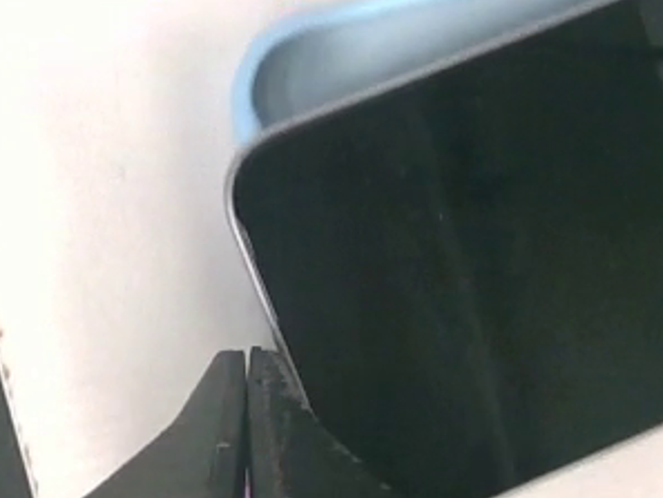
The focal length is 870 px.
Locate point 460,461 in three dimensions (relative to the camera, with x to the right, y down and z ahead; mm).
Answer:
(23, 38, 157)

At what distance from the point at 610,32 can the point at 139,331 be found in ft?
0.320

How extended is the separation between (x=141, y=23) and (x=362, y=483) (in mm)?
96

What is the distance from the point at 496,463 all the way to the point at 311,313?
0.143 feet

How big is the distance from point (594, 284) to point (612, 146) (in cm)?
2.4

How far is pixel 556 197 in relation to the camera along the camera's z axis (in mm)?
152

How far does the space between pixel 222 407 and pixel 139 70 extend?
0.068m

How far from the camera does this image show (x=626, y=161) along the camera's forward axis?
15.5 centimetres

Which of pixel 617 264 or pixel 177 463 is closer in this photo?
pixel 177 463

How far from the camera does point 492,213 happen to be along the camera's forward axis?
15.1 centimetres

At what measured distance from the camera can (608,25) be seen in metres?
0.152

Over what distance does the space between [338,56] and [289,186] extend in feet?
0.091

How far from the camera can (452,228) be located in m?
0.150

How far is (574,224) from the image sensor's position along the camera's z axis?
0.154 m

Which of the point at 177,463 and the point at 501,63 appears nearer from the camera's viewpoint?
the point at 177,463

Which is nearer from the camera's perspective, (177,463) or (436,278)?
(177,463)

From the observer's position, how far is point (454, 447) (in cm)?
15.6

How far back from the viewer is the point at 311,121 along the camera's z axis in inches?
5.76

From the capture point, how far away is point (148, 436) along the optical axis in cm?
15.9

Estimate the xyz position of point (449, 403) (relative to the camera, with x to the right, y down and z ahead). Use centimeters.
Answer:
(2.0, 2.7, 15.5)

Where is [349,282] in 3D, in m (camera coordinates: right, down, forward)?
(0.003, 0.005, 0.150)
